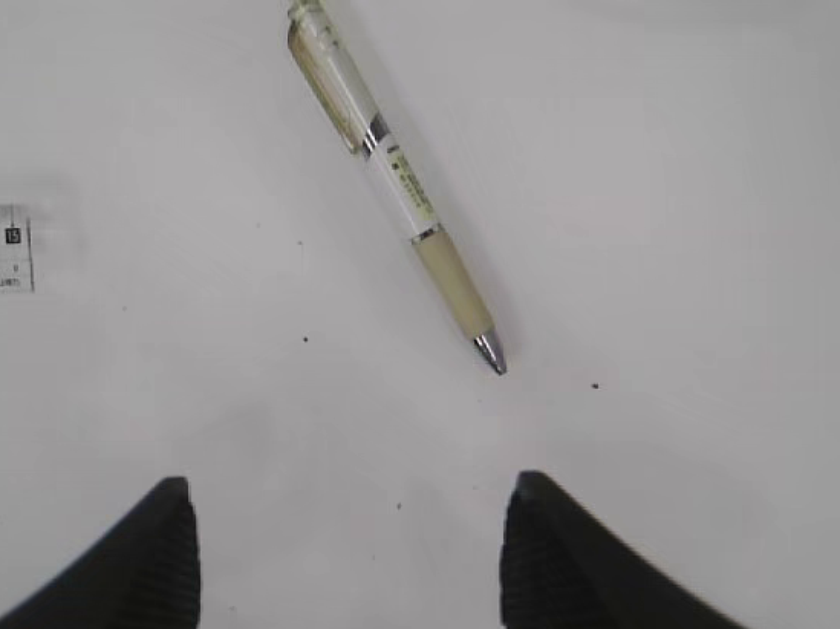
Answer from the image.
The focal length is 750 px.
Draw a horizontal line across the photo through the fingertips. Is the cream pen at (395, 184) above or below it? above
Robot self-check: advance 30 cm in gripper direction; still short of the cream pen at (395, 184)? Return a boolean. false
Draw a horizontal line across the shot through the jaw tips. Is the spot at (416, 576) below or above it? below
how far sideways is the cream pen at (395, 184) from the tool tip 2 cm to the right
